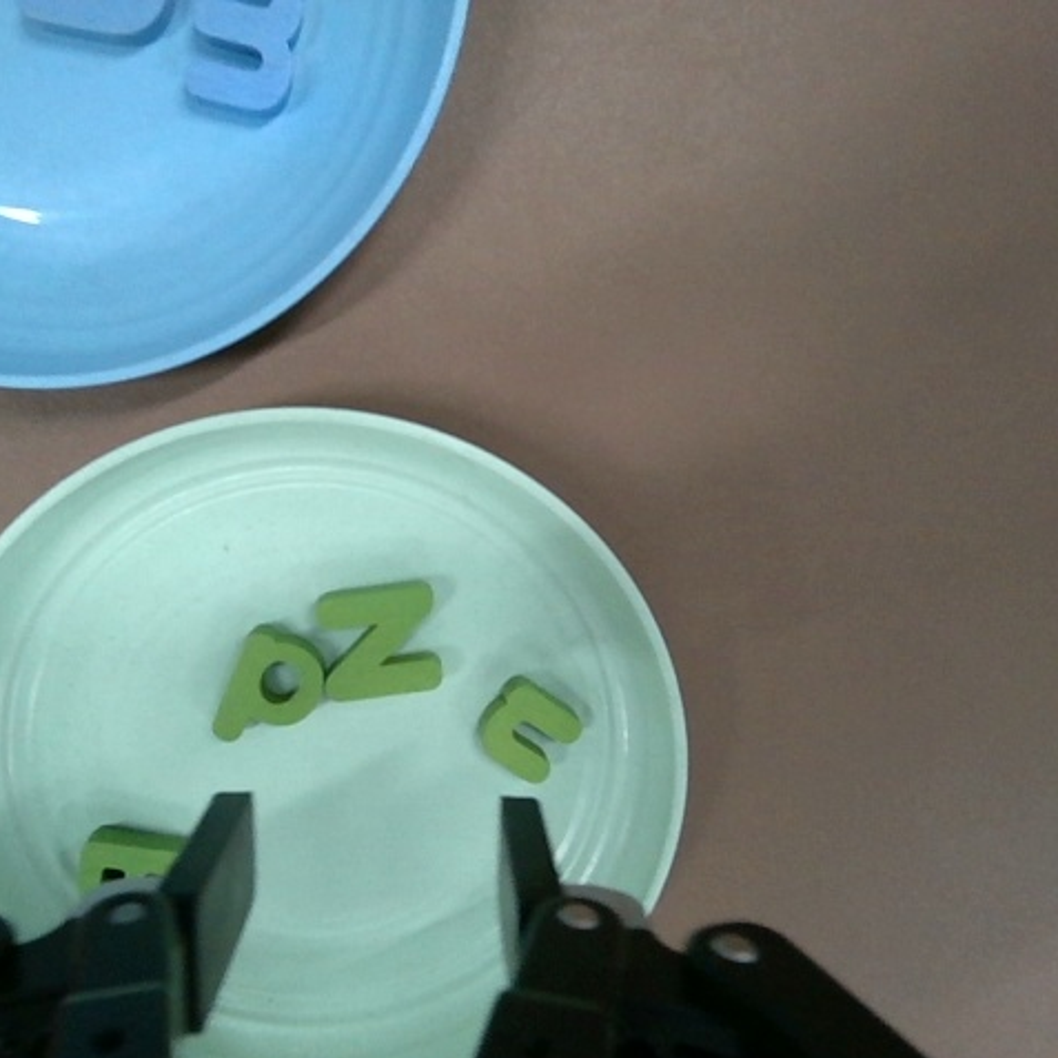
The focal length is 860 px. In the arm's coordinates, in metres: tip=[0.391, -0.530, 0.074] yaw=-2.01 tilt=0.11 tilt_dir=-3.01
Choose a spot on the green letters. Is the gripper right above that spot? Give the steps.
Green letters: pixel (355, 659)
Going straight down, the gripper lands at: (374, 716)
Error right in the image ≈ -0.005 m
Error up in the image ≈ 0.020 m
Image right, in the arm's axes = (cos(yaw), sin(yaw)) = (cos(-2.01), sin(-2.01)) = (-0.425, -0.905)
Image up, in the arm's axes = (-sin(yaw), cos(yaw)) = (0.905, -0.425)
Move = error right × image right + error up × image up = -0.005 × (-0.425, -0.905) + 0.020 × (0.905, -0.425) = (0.020, -0.004) m
Goal = tip + move = (0.391, -0.530) + (0.020, -0.004) = (0.411, -0.534) m
Length of the move = √(0.020² + (-0.004)²) = 0.02040 m
Lined up (within 0.02 m)? 0.02040 ≥ 0.02, so no
